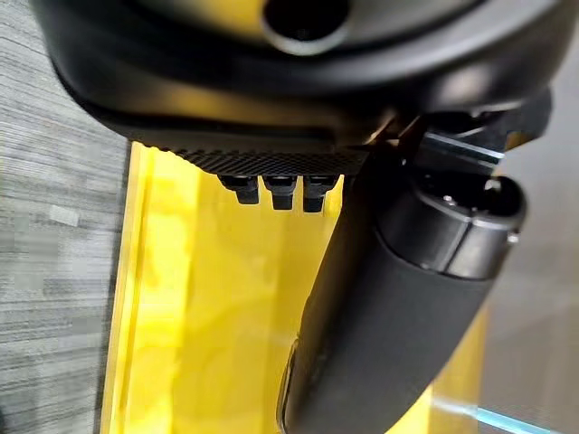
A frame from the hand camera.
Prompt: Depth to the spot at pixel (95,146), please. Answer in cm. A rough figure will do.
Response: Roughly 49 cm from the viewpoint.

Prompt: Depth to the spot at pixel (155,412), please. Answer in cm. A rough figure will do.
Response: Roughly 41 cm from the viewpoint.

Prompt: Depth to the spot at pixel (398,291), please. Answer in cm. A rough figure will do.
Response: Roughly 6 cm from the viewpoint.

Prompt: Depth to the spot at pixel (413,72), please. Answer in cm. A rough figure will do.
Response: Roughly 4 cm from the viewpoint.

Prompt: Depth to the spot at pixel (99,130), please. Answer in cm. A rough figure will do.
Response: Roughly 49 cm from the viewpoint.

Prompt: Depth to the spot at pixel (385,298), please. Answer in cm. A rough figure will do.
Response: Roughly 6 cm from the viewpoint.

